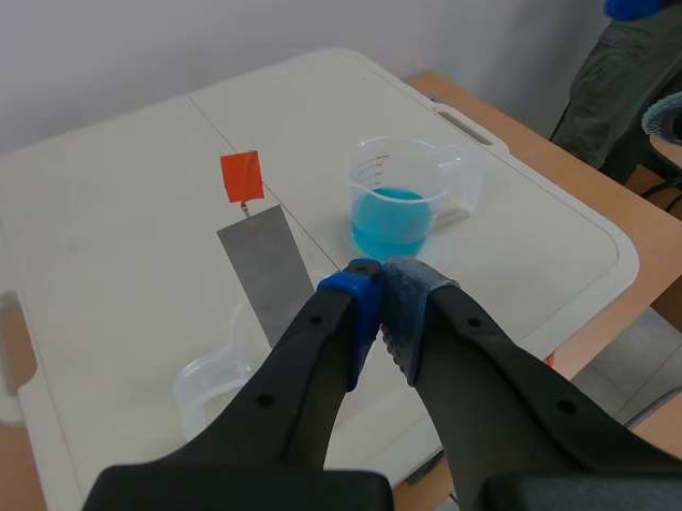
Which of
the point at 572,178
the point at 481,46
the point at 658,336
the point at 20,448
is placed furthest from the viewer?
the point at 658,336

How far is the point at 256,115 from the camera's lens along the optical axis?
1.804 feet

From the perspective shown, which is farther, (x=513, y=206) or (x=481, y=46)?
(x=481, y=46)

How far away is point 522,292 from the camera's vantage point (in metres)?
0.386

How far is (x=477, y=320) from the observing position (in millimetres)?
75

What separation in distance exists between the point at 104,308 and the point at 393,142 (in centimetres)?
29.9

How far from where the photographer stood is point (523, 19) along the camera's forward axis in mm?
1124

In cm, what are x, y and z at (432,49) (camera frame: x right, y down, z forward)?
(21.6, -48.6, 99.9)

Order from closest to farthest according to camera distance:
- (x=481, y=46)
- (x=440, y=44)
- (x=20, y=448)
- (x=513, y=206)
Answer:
(x=513, y=206) < (x=20, y=448) < (x=440, y=44) < (x=481, y=46)

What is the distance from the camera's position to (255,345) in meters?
0.338

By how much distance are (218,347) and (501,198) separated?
0.331 metres

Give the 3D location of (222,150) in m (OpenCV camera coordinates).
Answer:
(-0.140, -0.124, 0.503)

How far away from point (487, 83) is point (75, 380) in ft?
4.069

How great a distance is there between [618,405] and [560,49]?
3.721ft

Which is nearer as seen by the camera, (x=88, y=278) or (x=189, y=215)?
(x=88, y=278)

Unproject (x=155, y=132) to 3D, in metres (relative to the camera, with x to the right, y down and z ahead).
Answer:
(-0.229, -0.152, 0.523)

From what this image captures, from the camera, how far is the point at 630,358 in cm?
139.1

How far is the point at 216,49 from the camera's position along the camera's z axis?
70.7 cm

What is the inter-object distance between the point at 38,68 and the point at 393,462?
2.184ft

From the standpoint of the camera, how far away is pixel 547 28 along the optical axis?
1.212m

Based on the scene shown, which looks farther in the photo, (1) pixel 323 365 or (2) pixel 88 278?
(2) pixel 88 278

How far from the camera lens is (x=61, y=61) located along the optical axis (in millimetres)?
589

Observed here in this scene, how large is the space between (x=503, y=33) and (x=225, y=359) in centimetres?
118.6
